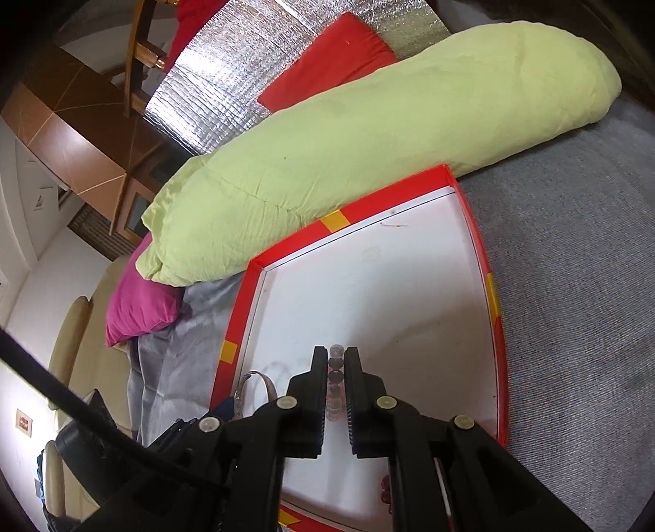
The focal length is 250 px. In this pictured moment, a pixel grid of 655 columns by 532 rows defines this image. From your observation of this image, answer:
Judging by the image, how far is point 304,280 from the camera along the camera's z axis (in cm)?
26.5

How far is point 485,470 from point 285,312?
23.6cm

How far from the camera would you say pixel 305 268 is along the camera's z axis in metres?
0.276

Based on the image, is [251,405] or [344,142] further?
[251,405]

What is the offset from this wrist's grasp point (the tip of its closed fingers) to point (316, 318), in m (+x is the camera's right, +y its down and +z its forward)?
(-0.015, -0.010, 0.095)

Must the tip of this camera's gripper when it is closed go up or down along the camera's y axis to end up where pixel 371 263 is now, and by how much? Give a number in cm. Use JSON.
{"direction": "up", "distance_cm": 5.8}

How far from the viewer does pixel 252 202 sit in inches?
10.26

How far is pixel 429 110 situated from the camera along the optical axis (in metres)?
0.149

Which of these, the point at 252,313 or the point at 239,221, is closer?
the point at 239,221

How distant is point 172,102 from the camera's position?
0.592 meters

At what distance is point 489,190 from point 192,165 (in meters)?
0.550

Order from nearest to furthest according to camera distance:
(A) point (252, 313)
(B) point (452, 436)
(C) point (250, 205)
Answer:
1. (B) point (452, 436)
2. (C) point (250, 205)
3. (A) point (252, 313)

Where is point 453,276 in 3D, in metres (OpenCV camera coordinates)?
(0.081, -0.008, 0.155)

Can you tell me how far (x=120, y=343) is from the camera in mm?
611

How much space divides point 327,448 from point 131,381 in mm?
763

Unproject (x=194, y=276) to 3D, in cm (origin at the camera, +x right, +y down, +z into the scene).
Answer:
(-23.8, -2.0, 38.9)

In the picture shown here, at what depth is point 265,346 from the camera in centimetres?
25.7

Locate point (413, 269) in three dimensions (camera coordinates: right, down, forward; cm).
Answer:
(6.1, -1.4, 18.1)

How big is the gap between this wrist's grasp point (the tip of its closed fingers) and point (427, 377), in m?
0.058

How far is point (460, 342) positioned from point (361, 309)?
3.29 inches

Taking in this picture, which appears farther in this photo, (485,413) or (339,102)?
(339,102)

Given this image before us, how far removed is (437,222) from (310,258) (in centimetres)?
14.5

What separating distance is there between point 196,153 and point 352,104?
913 millimetres

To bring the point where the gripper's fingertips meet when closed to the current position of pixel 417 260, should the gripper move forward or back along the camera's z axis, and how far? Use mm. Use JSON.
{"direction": "forward", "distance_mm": 53}

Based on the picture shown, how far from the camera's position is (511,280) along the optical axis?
0.130 m

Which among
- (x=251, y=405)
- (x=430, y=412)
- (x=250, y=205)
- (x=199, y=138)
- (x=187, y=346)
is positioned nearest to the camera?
(x=430, y=412)

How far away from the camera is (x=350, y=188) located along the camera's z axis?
0.220m
